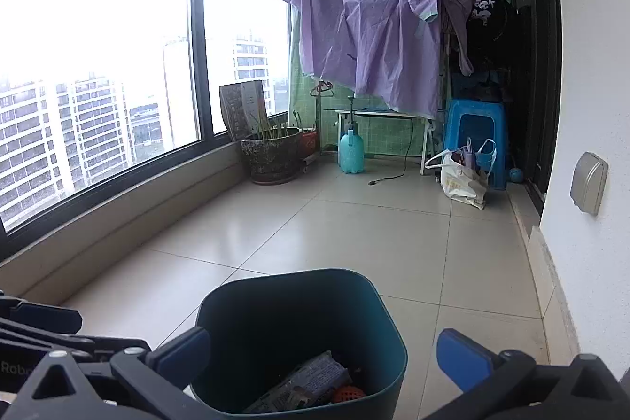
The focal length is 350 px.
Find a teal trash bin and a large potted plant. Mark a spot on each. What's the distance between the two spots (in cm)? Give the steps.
Teal trash bin: at (263, 324), depth: about 50.8 cm
Large potted plant: at (271, 150), depth: about 165.0 cm
Difference in the image plane: about 62.3 cm
Depth difference = 165.0 - 50.8 = 114.2 cm
Straight-line distance = sqrt(difference in the image plane^2 + depth difference^2) = sqrt(62.3^2 + 114.2^2) = 130.1 cm
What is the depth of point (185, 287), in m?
0.959
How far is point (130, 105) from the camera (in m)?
1.176
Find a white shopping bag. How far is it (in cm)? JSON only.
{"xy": [462, 182], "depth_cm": 139.5}
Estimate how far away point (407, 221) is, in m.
1.287
